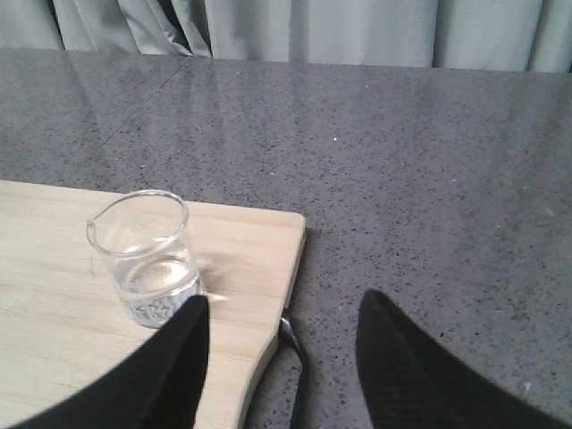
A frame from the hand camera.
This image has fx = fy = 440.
Which is further off, the surface at x=237, y=235 or the surface at x=138, y=34?
Options: the surface at x=138, y=34 | the surface at x=237, y=235
Answer:
the surface at x=138, y=34
Which is further off, the surface at x=238, y=326 or the surface at x=412, y=232?
Options: the surface at x=238, y=326 | the surface at x=412, y=232
Answer:
the surface at x=412, y=232
Which is further off, the surface at x=18, y=107 or the surface at x=469, y=182?
Options: the surface at x=469, y=182 | the surface at x=18, y=107
Answer:
the surface at x=18, y=107
How far off is the surface at x=190, y=100 from whoever took this picture?
Options: 503 millimetres | 277 millimetres
Answer:
503 millimetres
What's the distance between the surface at x=18, y=107 and the surface at x=469, y=182?
Options: 992 millimetres | 484 millimetres | 2033 millimetres
Answer:
484 millimetres
What's the as-the-crow-flies distance from the surface at x=138, y=34 to the surface at x=190, y=100?
Options: 112 millimetres | 192 millimetres
Answer:
192 millimetres
what's the real distance the surface at x=238, y=326 to the surface at x=412, y=232
Options: 150 millimetres | 76 millimetres
Answer:
150 millimetres
